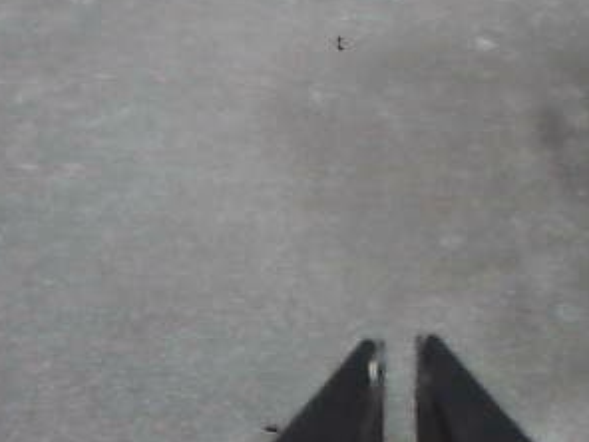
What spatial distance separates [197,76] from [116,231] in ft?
0.399

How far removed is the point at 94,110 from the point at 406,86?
145 mm

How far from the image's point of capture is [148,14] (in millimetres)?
492

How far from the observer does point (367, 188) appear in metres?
0.367

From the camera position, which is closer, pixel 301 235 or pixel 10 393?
pixel 10 393

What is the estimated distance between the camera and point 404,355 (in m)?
0.292

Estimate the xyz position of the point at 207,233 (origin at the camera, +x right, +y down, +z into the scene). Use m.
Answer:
(-0.031, 0.005, 0.342)

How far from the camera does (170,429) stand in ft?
0.890

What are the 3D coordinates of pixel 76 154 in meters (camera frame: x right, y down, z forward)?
(-0.088, -0.028, 0.383)

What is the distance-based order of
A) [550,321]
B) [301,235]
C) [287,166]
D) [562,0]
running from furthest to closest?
[562,0]
[287,166]
[301,235]
[550,321]

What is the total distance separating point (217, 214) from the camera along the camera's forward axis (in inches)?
13.87

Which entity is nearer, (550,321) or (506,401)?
(506,401)

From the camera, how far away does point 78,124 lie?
1.321 ft

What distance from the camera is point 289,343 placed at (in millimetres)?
298

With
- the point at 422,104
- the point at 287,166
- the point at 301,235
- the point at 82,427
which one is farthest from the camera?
the point at 422,104

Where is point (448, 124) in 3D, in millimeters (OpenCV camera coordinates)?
(70, -44, 408)

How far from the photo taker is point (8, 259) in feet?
1.083

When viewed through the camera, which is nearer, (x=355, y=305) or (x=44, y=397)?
(x=44, y=397)

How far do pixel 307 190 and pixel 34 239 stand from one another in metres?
0.101

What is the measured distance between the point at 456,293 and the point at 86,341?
4.82 inches

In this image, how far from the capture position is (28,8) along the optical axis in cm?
49.2

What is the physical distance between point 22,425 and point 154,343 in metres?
0.044

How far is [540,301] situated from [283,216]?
0.103 m
